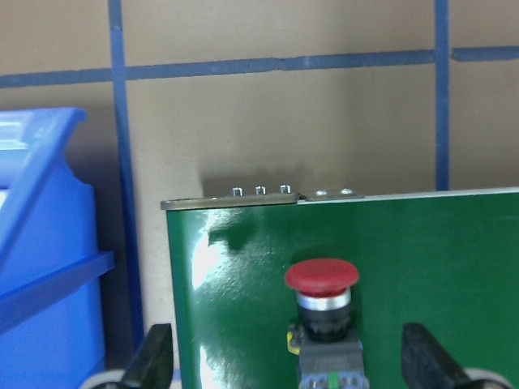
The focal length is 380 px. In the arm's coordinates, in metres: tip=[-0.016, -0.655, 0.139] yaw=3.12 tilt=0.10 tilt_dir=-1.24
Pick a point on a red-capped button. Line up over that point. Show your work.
Red-capped button: at (321, 277)
Going straight down, the gripper lands at: (287, 290)
Error right in the image ≈ 0.019 m
Error up in the image ≈ 0.009 m
Image right, in the arm's axes = (cos(yaw), sin(yaw)) = (cos(3.12), sin(3.12)) = (-1.000, 0.022)
Image up, in the arm's axes = (-sin(yaw), cos(yaw)) = (-0.022, -1.000)
Move = error right × image right + error up × image up = 0.019 × (-1.000, 0.022) + 0.009 × (-0.022, -1.000) = (-0.019, -0.009) m
Goal = tip + move = (-0.016, -0.655) + (-0.019, -0.009) = (-0.035, -0.664) m
Distance to move = √((-0.019)² + (-0.009)²) = 0.021 m
Lined up before the move (within 0.02 m)? 0.021 ≥ 0.02, so no
